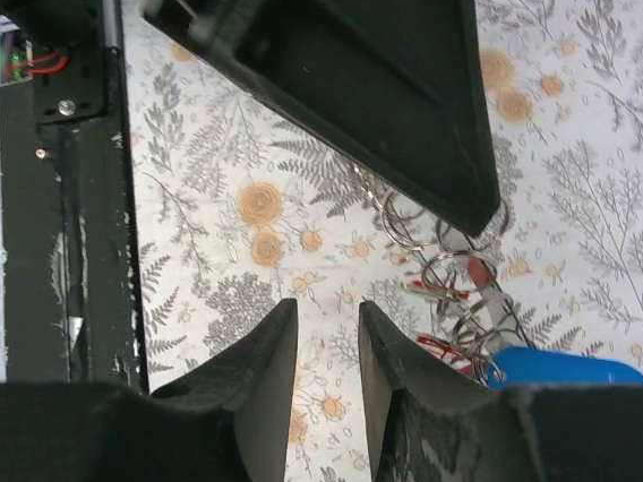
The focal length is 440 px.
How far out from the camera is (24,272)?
400 millimetres

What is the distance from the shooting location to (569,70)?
1.274ft

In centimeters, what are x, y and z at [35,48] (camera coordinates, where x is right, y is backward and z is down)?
(-27.7, -43.6, -18.7)

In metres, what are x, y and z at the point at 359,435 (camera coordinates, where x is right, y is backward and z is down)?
(0.030, -0.349, 0.156)

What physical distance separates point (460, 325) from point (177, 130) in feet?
1.003

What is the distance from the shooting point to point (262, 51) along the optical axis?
99 millimetres

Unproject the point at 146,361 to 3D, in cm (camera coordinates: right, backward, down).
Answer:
(-15.0, -37.8, 10.3)

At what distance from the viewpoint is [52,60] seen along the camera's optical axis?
1.415ft

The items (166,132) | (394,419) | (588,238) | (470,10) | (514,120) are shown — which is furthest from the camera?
(166,132)

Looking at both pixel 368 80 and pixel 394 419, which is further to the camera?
pixel 368 80

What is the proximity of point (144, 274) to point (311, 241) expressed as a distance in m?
0.152

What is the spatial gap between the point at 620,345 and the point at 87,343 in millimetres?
443

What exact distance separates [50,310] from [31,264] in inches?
1.88

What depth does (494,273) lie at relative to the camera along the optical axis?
36.2 cm

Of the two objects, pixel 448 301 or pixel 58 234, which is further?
pixel 58 234

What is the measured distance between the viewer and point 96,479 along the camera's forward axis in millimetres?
31

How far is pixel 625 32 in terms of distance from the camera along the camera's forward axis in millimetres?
390

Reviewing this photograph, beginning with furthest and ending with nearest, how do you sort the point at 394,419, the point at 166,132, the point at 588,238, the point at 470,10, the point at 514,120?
the point at 166,132
the point at 514,120
the point at 588,238
the point at 470,10
the point at 394,419

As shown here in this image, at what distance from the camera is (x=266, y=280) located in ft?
1.248

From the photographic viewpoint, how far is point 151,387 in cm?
37.3

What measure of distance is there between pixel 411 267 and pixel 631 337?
7.13 inches

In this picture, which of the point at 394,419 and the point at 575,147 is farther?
the point at 575,147

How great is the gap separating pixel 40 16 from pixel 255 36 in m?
0.402
